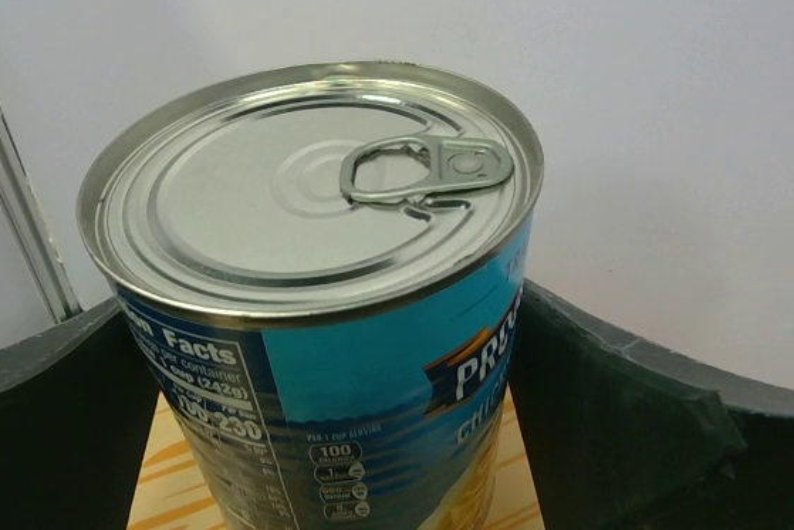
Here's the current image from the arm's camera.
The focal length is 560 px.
Where is the can at (313, 208) left-right relative to the gripper fingers, and how far, in m?
Left: 0.003 m

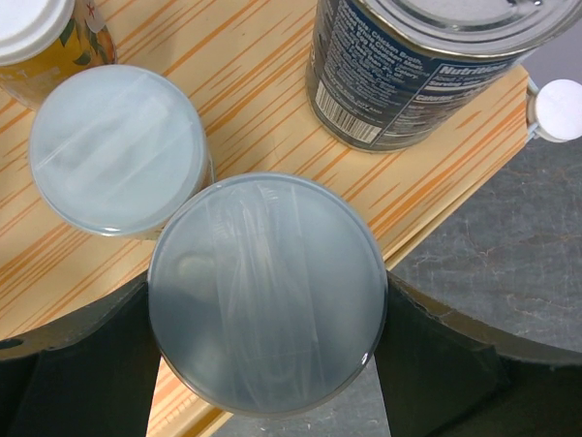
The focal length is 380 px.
Where is the blue can at (417, 68) left-right relative to the gripper fingers, and how far, in m?
Right: 0.049 m

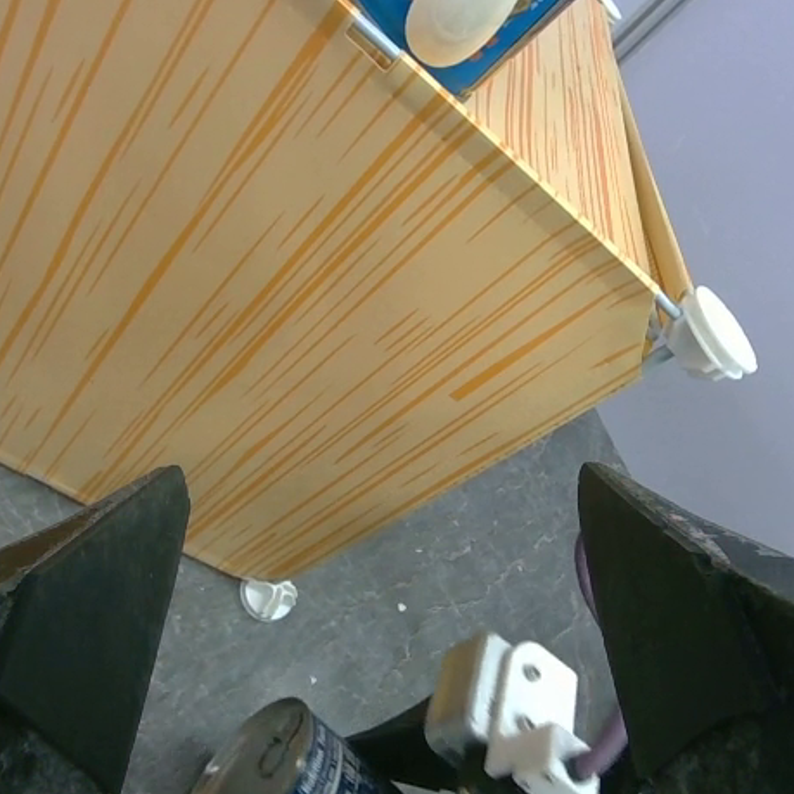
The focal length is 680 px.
Where is the blue-labelled can at (279, 758) left-right relative to the gripper fingers, and how far, in m?
Left: 0.045 m

